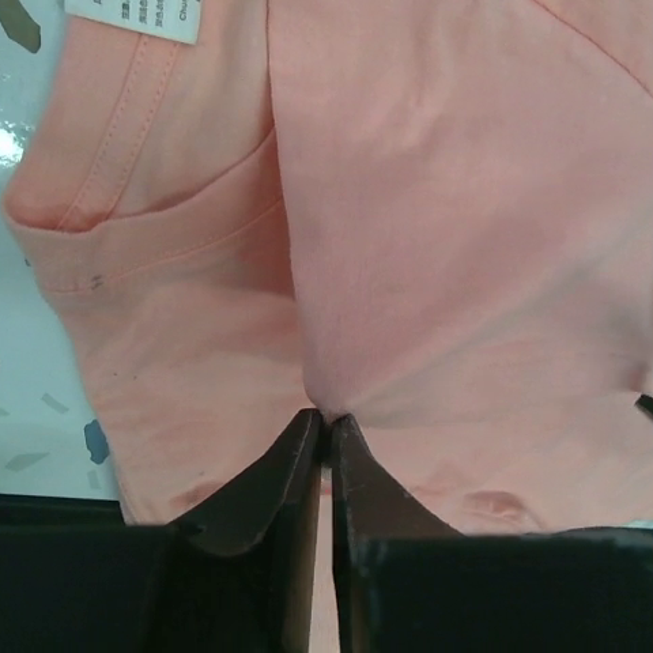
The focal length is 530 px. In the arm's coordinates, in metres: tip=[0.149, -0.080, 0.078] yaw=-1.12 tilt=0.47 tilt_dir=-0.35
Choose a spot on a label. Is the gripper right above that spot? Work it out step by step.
Label: at (163, 26)
Where the gripper would land: (270, 308)
Gap right in the image ≈ -0.024 m
Gap up in the image ≈ 0.095 m
Image right, in the arm's axes = (cos(yaw), sin(yaw)) = (cos(-1.12), sin(-1.12)) = (0.436, -0.900)
Image up, in the arm's axes = (-sin(yaw), cos(yaw)) = (0.900, 0.436)
Move = gap right × image right + gap up × image up = -0.024 × (0.436, -0.900) + 0.095 × (0.900, 0.436) = (0.075, 0.063) m
Target = tip + move = (0.149, -0.080) + (0.075, 0.063) = (0.224, -0.017) m
Distance to move = √(0.075² + 0.063²) = 0.098 m
Lined up (within 0.02 m)? 0.098 ≥ 0.02, so no
